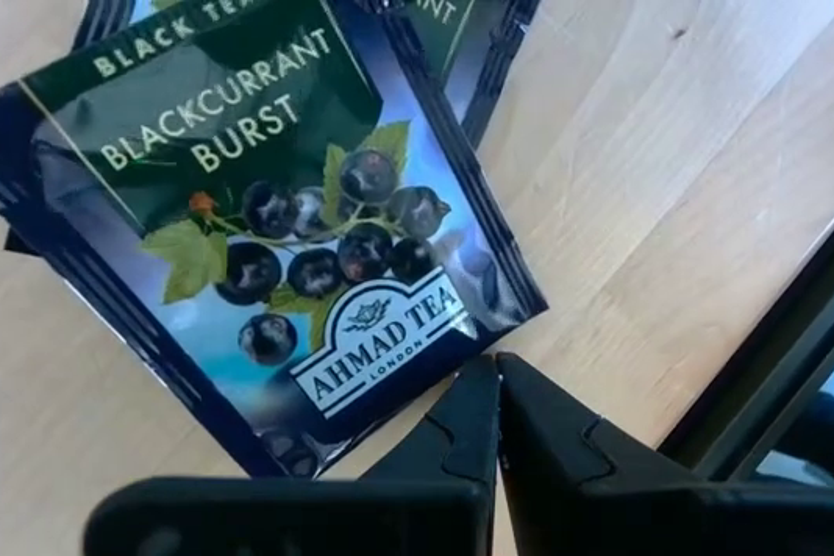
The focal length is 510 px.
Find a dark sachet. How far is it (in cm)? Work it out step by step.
Position in the image: (227, 164)
Opposite edges: (101, 314), (428, 76)
Apparent span = sqrt((428 - 101)**2 + (314 - 76)**2) = 404 px
True span ~ 7.1 cm
Depth = focal length * true span / apparent span = 510 * 7.1 / 404 = 9.0 cm
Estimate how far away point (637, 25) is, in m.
0.105
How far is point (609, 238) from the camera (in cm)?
11.4
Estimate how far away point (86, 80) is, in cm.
7.9
